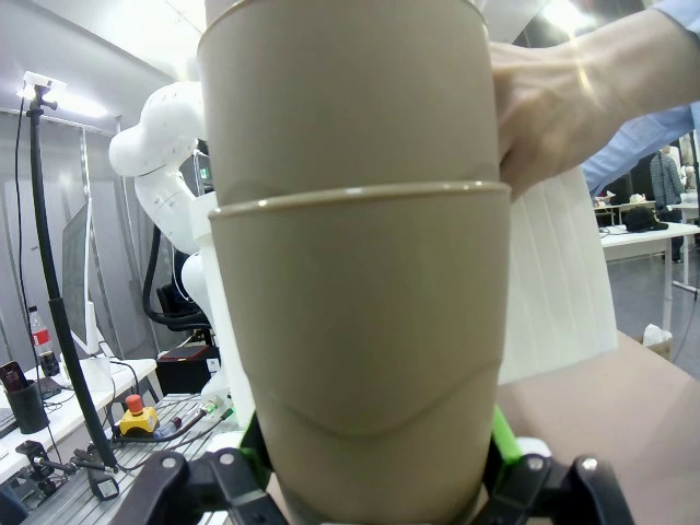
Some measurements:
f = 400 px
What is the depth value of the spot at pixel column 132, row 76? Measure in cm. Close to 299.4 centimetres.
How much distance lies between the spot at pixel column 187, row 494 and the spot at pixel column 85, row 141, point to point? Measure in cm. Somewhere around 477.1 centimetres.
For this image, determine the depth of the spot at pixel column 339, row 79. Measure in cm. Close to 6.3 centimetres.
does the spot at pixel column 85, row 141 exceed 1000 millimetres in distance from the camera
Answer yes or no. yes
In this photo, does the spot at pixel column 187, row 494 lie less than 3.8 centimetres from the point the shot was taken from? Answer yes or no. no
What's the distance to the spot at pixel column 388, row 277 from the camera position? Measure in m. About 0.067 metres from the camera.
